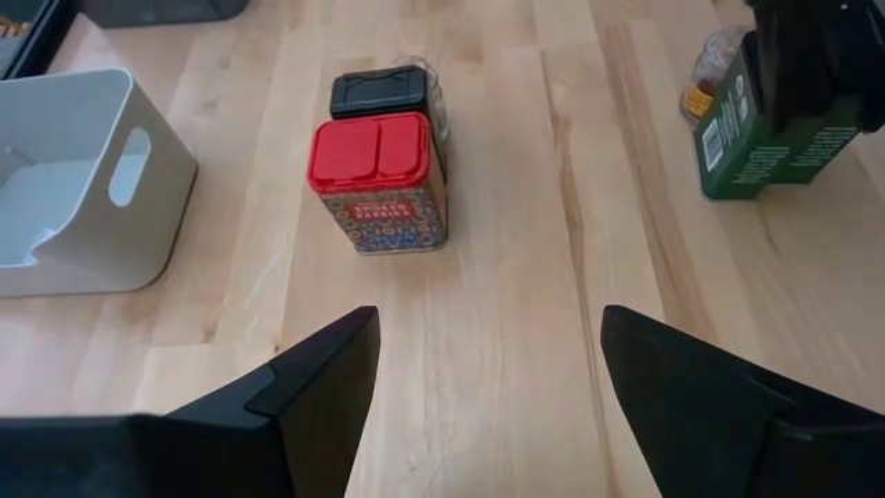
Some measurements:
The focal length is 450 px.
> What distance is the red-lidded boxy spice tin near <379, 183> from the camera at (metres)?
0.231 meters
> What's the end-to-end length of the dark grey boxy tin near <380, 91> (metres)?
0.057 meters
